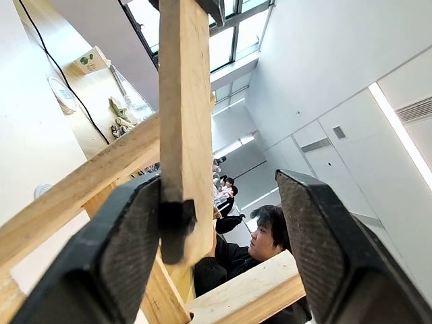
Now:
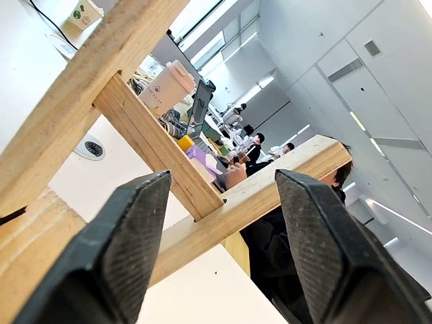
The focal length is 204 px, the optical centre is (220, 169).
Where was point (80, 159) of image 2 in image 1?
hidden
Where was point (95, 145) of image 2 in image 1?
hidden
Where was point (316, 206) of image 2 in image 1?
on the gripper
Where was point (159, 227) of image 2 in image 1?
on the gripper
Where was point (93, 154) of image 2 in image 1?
hidden
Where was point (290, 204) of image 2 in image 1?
on the gripper
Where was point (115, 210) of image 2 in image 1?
on the gripper
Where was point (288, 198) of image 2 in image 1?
on the gripper
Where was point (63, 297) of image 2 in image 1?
on the gripper
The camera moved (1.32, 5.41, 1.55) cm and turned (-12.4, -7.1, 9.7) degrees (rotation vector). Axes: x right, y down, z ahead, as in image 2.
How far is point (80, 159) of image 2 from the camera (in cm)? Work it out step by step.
In image 1: hidden, so can't triangulate
Depth ≈ 28.7 cm
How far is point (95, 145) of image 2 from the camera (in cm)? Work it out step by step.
In image 1: hidden, so can't triangulate
Depth ≈ 33.6 cm
